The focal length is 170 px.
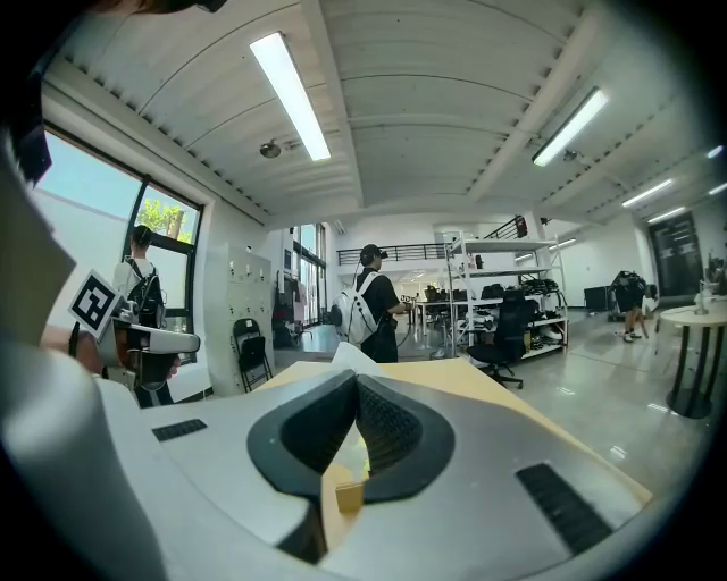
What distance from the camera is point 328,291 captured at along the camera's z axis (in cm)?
568.2

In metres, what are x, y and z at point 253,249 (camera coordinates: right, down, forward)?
(-1.845, -0.678, 2.642)

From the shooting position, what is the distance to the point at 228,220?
2080 mm

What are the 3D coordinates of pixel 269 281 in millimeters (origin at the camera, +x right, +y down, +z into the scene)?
(-1393, -100, 2438)

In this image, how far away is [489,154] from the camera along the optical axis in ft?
5.103

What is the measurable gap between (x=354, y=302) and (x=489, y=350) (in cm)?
160.0

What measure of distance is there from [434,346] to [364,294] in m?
1.929

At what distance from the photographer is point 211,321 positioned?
1.661 meters

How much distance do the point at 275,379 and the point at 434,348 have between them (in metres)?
2.452

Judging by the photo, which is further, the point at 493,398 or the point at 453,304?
the point at 453,304

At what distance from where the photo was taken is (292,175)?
1.985 metres

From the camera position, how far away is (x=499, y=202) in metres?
2.459

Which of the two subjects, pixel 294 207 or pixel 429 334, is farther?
pixel 429 334

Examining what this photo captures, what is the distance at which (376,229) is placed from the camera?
6.056m

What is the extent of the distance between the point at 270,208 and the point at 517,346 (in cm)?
396.0

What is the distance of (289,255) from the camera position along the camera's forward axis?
145.83 inches

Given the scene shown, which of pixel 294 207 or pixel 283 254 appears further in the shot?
pixel 283 254

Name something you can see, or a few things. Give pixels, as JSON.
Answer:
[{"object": "tissue", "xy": [352, 356]}, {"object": "box", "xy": [344, 495]}]
